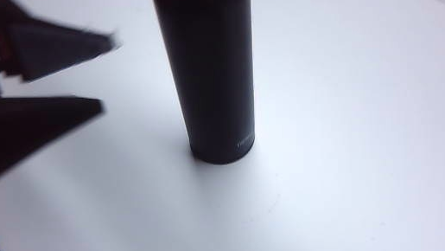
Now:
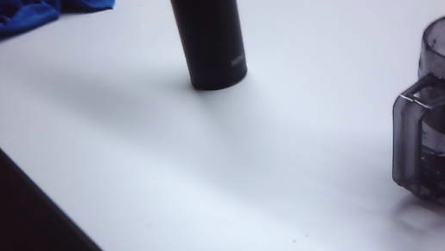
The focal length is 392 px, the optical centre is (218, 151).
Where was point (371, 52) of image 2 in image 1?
[397, 141]
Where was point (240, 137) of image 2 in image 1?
out of view
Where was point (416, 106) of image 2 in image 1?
out of view
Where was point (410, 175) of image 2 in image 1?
out of view
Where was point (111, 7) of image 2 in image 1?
out of view
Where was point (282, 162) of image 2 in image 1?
out of view
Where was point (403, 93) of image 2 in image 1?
out of view
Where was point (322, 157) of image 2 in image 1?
out of view
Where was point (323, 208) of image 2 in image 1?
out of view
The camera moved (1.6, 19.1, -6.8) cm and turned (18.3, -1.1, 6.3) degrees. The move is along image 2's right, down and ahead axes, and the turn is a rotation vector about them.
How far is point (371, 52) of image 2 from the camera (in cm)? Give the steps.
Same point in image 1: (397, 141)
Lens distortion: small
Corrected for the turn = (397, 141) rotated by (-18.3, 1.1, -6.3) degrees = (418, 248)
Shift in y = 248 - 52 = 196 px
Pixels from centre = 248 - 151 = 97 px
Depth = (focal length × move down - pixels from centre × move ahead) / shift = (392 × 19.1 - 97 × (-6.8)) / 196 = (7487.2 - (-659.6)) / 196 = 8146.8 / 196 = 41.6 cm
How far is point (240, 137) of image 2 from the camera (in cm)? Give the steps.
Same point in image 1: out of view, so can't triangulate
Depth by eye ≈ 34.1 cm
